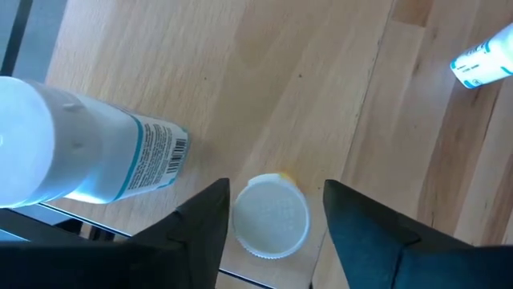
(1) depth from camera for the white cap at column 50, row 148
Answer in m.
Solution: About 0.073 m
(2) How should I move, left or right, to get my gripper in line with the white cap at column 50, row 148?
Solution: Left
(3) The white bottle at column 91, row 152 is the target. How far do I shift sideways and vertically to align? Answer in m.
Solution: Left by 0.065 m and up by 0.024 m
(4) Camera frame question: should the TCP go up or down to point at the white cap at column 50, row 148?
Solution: Up
